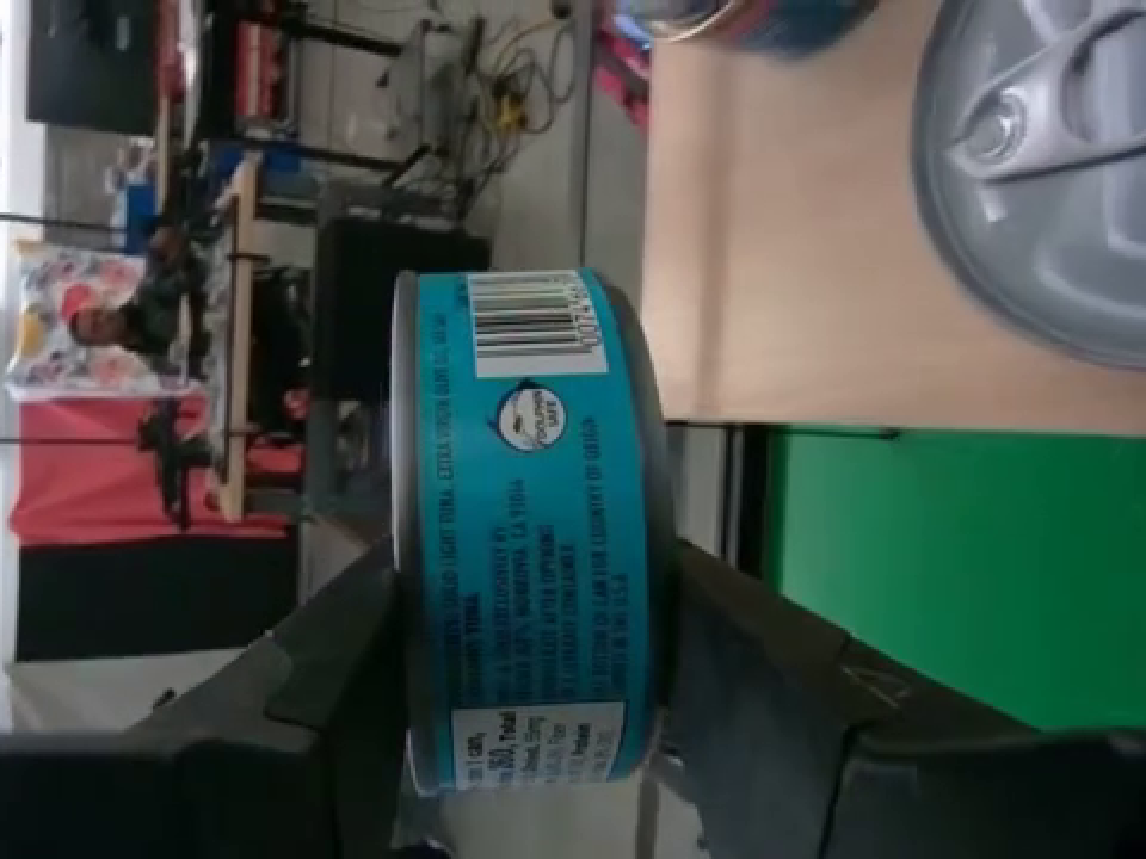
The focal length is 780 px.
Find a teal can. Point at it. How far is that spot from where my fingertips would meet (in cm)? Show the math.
Where the fingertips would meet: pixel (537, 571), depth ≈ 11.0 cm
Teal can: pixel (516, 526), depth ≈ 8.6 cm
Ahead = object depth - fingertip depth = 8.6 - 11.0 = -2.4 cm
Right of the fingertips ≈ -0.4 cm
Down from the fingertips ≈ -0.9 cm
Straight-line distance = √(ahead² + right² + down²) = √((-2.4)² + (-0.4)² + (-0.9)²) = 2.6 cm
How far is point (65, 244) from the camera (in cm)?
350.5
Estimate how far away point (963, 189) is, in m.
0.125
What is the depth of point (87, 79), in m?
2.594
